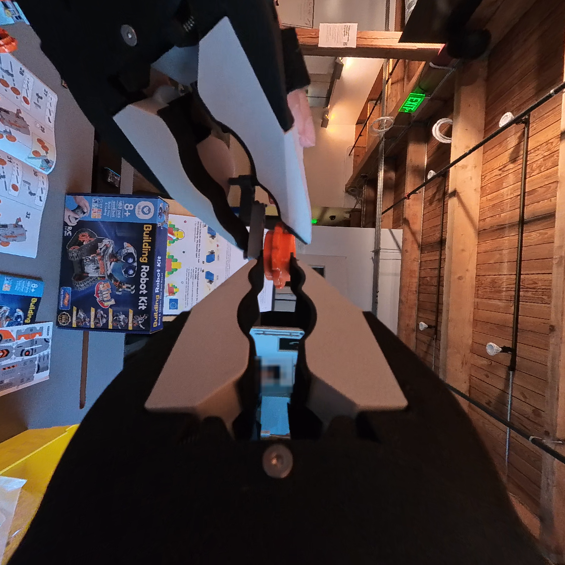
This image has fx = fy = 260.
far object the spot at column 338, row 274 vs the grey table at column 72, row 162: The spot at column 338, row 274
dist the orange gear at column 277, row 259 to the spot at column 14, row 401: 697 millimetres
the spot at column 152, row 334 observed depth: 2296 millimetres
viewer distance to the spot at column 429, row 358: 3816 millimetres
